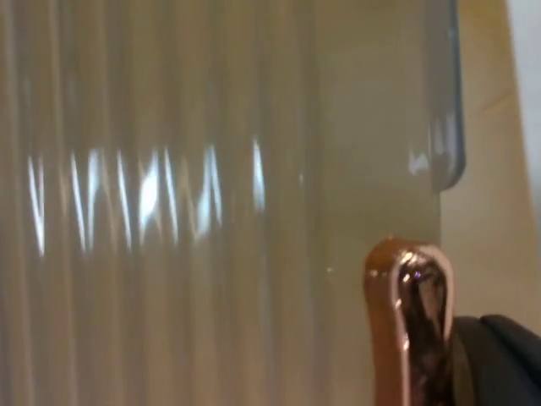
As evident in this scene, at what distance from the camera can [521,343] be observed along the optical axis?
0.334 ft

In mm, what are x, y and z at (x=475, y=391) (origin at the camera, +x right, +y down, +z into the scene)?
(34, 31, 89)

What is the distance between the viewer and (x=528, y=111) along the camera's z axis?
265 millimetres

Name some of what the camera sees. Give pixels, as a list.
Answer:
- ribbed lid [170,212]

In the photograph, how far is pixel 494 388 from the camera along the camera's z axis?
0.282 ft

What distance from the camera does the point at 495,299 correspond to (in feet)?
0.92

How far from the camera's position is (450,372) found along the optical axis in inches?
4.34

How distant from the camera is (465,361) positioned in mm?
101

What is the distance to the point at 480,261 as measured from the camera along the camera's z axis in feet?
0.93

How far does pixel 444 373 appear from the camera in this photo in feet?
0.36
